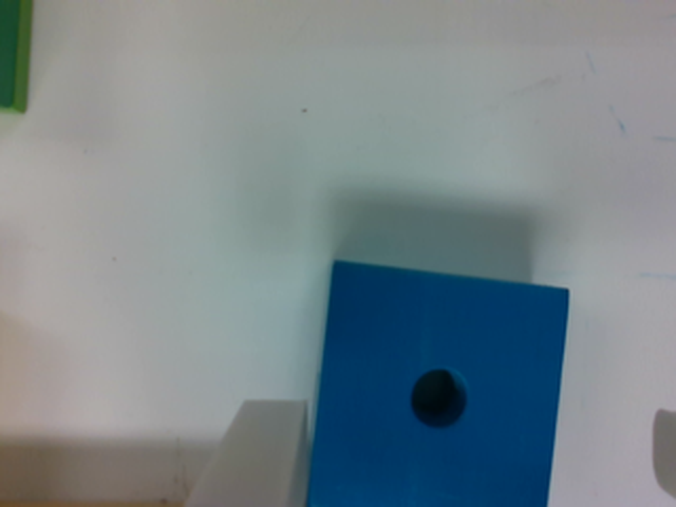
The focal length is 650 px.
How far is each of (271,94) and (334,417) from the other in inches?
4.05

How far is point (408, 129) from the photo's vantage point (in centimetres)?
21.2

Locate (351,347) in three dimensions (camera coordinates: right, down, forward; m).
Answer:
(0.003, 0.027, 0.182)

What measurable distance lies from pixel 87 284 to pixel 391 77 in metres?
0.118

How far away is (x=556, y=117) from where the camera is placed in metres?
0.215

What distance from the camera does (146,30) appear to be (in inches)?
8.11

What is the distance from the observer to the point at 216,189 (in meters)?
0.208

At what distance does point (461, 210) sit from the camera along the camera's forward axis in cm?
21.4

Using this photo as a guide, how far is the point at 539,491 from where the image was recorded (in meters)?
0.185

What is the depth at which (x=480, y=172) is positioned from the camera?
8.42 inches

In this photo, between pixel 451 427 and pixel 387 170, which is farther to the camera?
pixel 387 170

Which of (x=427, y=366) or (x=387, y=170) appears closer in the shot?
(x=427, y=366)

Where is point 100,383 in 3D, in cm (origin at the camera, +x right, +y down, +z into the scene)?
(-7.6, 4.2, 20.6)

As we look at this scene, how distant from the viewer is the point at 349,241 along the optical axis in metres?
0.211

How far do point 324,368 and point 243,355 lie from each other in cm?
3.9

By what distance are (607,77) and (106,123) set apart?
16.3cm

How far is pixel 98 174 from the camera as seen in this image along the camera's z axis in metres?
0.205

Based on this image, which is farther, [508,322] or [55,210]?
[55,210]

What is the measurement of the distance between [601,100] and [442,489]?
5.29 inches

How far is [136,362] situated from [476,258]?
0.115m

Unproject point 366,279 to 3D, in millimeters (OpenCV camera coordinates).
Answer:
(8, 8, 182)
